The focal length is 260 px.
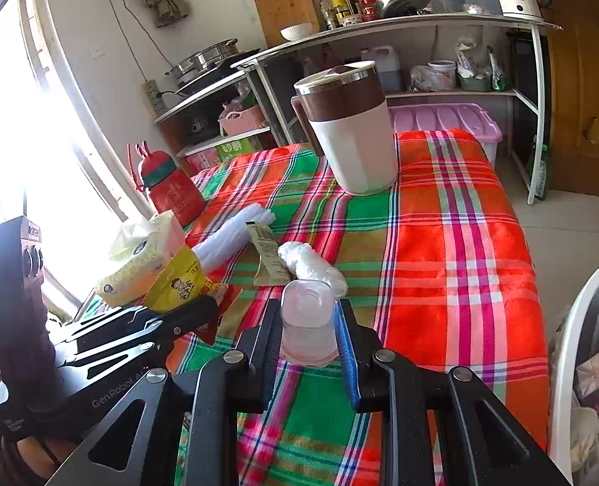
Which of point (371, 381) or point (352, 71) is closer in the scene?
point (371, 381)

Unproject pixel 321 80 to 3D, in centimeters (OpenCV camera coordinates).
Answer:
(1.9, -14.2, 19.3)

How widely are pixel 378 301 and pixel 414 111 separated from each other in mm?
988

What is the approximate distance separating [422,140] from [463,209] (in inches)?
5.86

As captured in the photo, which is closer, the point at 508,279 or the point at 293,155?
the point at 508,279

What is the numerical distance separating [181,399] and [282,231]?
0.734ft

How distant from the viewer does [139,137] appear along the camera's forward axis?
108.7cm

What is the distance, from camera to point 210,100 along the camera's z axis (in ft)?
3.601

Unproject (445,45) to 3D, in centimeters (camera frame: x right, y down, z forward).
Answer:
(64.4, -88.4, 74.8)

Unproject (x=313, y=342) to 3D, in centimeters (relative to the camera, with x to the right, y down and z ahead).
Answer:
(0.7, 5.2, 12.8)

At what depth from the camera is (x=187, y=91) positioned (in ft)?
3.196

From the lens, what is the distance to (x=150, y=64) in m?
0.999

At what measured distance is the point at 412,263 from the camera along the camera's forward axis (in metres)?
0.188

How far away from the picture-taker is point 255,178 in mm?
403

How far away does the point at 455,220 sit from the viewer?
0.655 ft

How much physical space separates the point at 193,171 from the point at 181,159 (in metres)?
0.110

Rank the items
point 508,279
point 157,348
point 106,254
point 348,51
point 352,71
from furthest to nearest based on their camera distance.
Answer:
point 348,51 → point 106,254 → point 352,71 → point 508,279 → point 157,348

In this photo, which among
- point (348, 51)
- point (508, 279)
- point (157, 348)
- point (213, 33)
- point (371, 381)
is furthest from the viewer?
point (213, 33)

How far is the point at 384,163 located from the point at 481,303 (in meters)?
0.168

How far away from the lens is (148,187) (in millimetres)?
350

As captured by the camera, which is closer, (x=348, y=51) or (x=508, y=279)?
(x=508, y=279)

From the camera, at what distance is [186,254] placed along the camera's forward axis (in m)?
0.171

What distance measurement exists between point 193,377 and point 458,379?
8.5 cm
